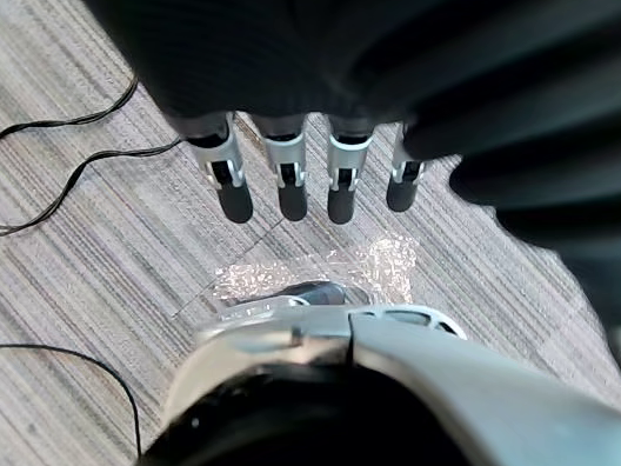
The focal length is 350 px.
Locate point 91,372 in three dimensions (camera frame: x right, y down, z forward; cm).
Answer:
(-35.3, 22.5, 57.6)

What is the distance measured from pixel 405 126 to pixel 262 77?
0.121 feet

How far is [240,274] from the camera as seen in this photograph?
56.8 centimetres

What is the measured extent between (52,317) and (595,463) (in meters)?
0.706

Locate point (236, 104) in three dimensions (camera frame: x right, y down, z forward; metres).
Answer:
(-0.017, -0.030, 0.084)

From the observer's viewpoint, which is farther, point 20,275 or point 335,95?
point 20,275

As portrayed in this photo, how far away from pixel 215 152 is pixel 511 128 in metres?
0.089

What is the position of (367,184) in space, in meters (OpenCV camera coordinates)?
(0.090, -0.076, 0.559)

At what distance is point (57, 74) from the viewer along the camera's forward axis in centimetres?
59.7

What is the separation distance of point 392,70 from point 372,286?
1.656ft

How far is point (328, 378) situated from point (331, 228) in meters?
0.449

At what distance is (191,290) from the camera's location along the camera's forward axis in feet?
1.876

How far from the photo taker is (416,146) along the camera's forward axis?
9.2 cm

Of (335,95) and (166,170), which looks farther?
(166,170)

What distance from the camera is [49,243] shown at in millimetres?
591

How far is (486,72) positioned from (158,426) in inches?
26.01

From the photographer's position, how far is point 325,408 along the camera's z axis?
0.348 feet

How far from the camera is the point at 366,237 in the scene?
1.824 feet

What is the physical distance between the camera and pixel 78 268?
58.5cm

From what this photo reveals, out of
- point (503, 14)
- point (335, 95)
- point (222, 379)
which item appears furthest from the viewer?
point (222, 379)

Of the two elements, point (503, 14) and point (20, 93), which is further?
point (20, 93)

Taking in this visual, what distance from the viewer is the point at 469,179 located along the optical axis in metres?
0.101

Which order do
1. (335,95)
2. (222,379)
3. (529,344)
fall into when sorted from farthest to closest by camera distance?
1. (529,344)
2. (222,379)
3. (335,95)
